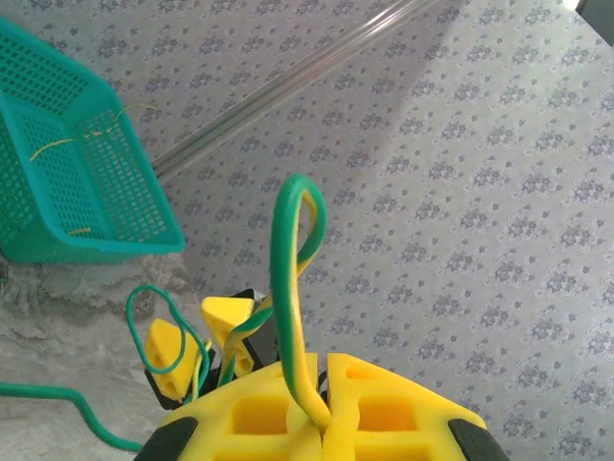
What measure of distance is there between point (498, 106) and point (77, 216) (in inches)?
30.94

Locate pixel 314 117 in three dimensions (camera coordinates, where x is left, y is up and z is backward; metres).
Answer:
(-0.017, 0.255, -0.899)

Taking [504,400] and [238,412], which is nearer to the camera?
[238,412]

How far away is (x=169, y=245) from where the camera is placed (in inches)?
24.06

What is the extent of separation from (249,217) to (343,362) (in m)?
0.83

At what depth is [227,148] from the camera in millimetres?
956

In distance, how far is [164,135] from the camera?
911 mm

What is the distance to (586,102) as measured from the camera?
731 millimetres

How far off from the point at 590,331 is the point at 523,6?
64.8cm

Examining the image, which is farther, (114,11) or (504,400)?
(504,400)

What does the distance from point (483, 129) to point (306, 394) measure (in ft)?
2.72

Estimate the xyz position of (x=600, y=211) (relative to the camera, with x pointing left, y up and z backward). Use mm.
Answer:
(-525, 35, -694)

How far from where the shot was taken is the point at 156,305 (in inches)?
26.94

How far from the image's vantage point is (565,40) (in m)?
0.76

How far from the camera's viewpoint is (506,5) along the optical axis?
80.9 centimetres

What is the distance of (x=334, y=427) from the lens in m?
0.06

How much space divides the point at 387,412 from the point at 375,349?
73.6 centimetres

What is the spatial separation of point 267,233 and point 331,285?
185 mm

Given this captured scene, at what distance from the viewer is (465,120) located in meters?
0.79

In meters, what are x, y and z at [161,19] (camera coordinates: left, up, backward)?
(0.242, 0.350, -0.661)

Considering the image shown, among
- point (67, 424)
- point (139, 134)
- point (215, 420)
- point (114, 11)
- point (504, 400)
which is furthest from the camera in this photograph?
point (139, 134)

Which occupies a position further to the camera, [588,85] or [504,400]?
[588,85]

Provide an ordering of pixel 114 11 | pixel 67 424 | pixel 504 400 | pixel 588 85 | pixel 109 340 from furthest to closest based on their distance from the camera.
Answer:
pixel 588 85 > pixel 504 400 > pixel 114 11 > pixel 109 340 > pixel 67 424
